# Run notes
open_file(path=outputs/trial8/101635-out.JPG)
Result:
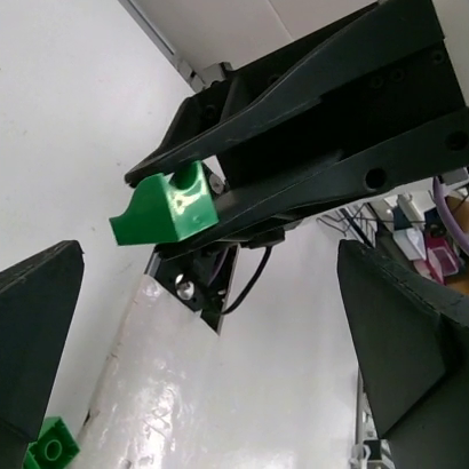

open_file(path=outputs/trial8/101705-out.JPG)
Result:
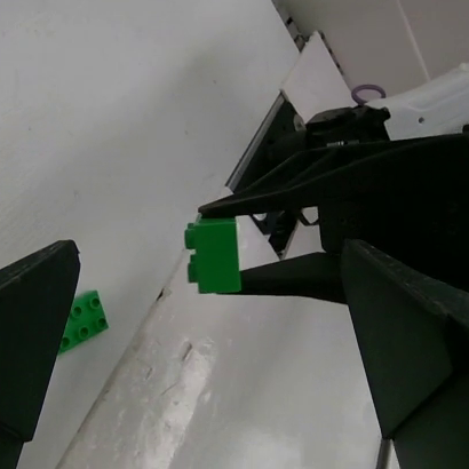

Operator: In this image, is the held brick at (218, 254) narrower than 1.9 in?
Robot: yes
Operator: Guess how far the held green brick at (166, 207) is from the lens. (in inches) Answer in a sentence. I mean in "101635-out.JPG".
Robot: It's roughly 5 in from the lens.
